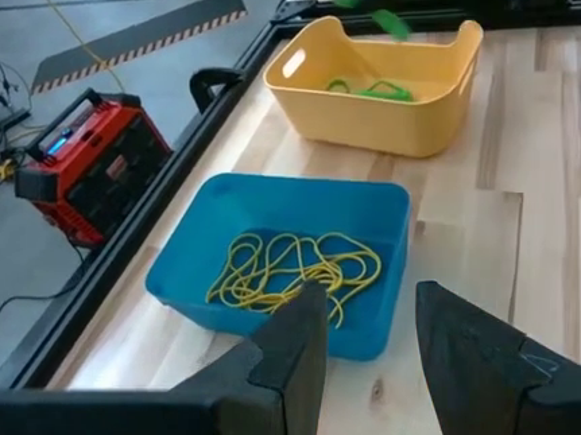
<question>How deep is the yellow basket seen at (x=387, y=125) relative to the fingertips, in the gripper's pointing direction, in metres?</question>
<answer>About 0.321m.</answer>
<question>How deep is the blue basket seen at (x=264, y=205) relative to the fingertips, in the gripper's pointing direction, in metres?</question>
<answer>About 0.285m.</answer>
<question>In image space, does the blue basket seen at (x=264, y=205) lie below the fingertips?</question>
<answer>No.</answer>
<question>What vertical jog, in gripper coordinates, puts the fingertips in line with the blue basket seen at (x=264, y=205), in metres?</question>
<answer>Down: 0.065m.</answer>
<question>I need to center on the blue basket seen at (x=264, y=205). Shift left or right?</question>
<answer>Left.</answer>
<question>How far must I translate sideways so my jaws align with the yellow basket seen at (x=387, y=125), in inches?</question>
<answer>Right: 1.6in.</answer>
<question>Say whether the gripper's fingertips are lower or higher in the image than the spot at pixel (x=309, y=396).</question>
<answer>Higher.</answer>
